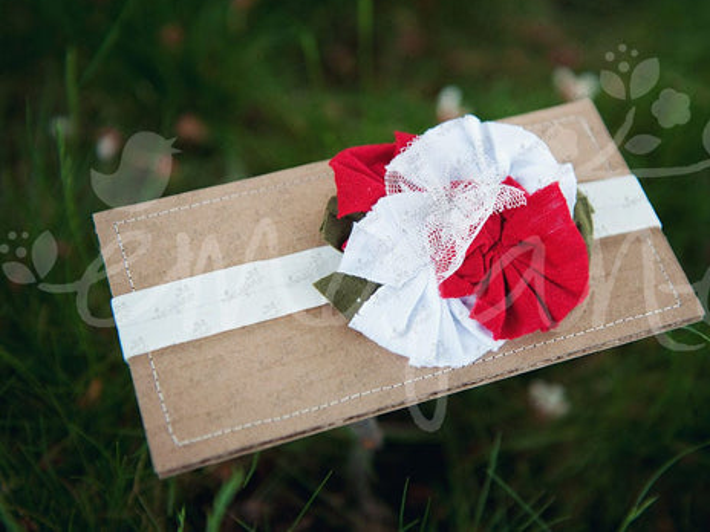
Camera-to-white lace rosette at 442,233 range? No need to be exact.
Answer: 305mm
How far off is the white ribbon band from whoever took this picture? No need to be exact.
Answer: 336mm
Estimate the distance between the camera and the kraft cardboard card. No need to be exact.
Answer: 323mm
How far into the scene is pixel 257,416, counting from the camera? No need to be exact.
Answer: 315mm
